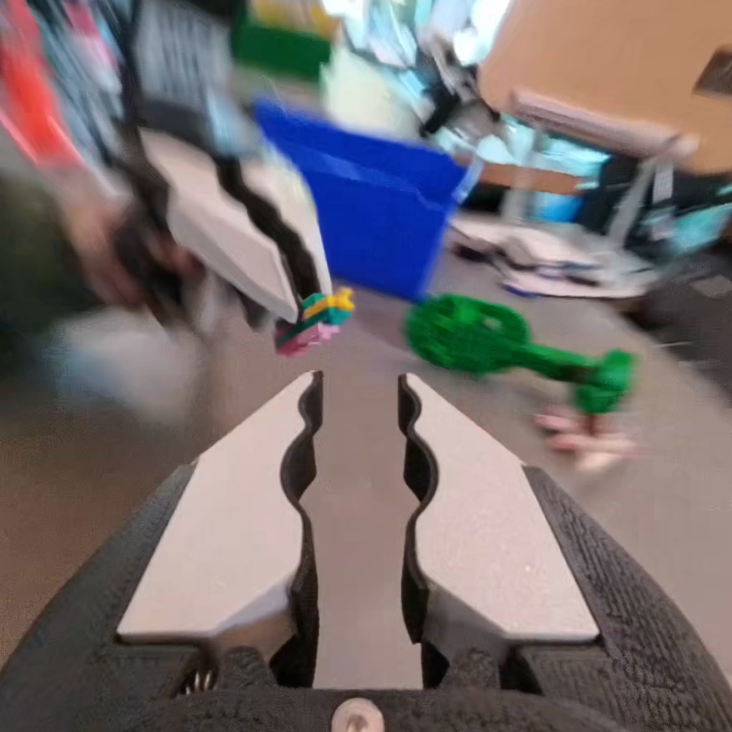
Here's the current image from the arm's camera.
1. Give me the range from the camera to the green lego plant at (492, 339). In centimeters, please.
34.1
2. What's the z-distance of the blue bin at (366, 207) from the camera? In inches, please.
16.4
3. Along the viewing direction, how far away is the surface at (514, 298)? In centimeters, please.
51.7
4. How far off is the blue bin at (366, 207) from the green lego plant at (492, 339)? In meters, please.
0.170
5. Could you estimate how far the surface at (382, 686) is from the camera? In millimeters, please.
165
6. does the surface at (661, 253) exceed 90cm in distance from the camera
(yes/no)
yes
